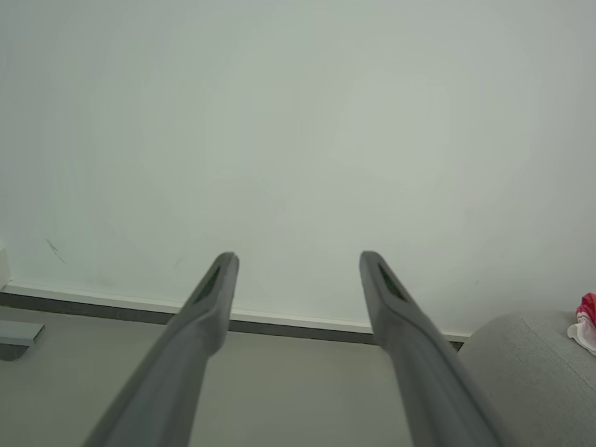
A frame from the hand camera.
Q1. Give me the depth of the surface at (57, 198). (in cm)
A1. 57.6

Q2. How far does the camera sit from the spot at (527, 372) in cm?
A2. 47.4

Q3. Checking: how far is the surface at (295, 367) from my camera right now in cm?
A3. 72.0

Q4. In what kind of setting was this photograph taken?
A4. Indoors, facing a plain wall.

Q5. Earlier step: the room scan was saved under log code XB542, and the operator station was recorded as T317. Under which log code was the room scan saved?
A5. The room scan was saved under log code XB542.

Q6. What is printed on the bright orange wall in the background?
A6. The wall is not bright orange but a plain pale white, and no print is visible on it.

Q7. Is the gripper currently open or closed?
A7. It is open.

Q8. farther from camera: the surface at (559, 350) or the surface at (37, 194)?
A8. surface at (37, 194)

